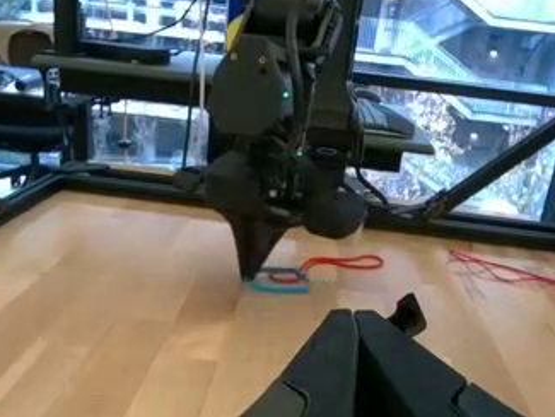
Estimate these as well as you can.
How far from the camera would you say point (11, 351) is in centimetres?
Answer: 40
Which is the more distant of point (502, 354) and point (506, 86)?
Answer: point (506, 86)
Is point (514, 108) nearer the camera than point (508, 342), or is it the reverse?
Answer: point (508, 342)
